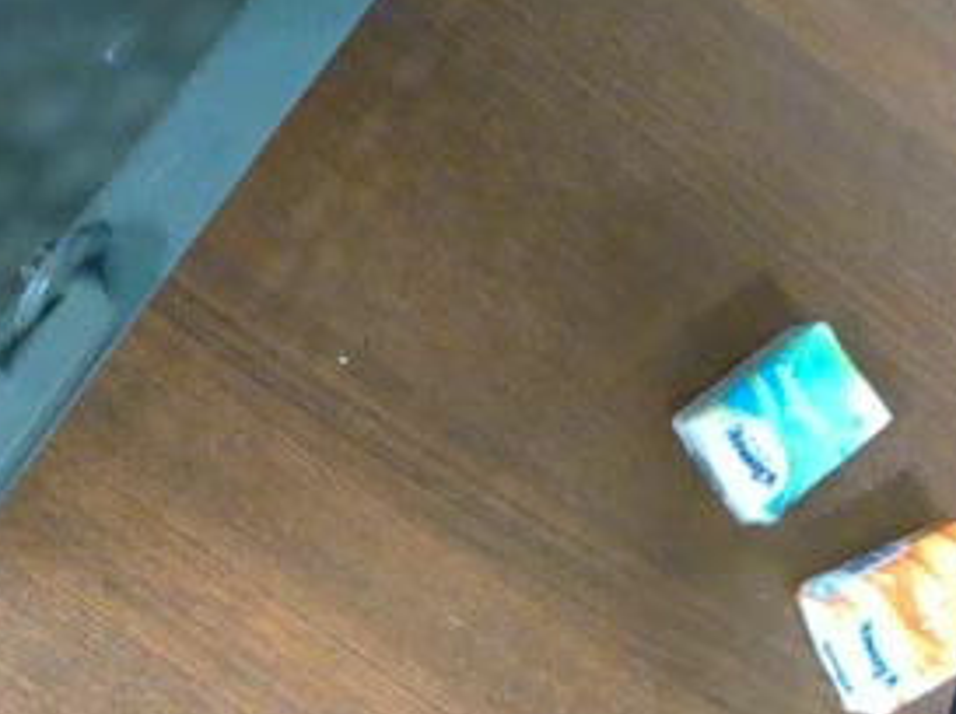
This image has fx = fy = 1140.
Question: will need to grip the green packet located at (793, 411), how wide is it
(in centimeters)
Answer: About 5.5 cm across.

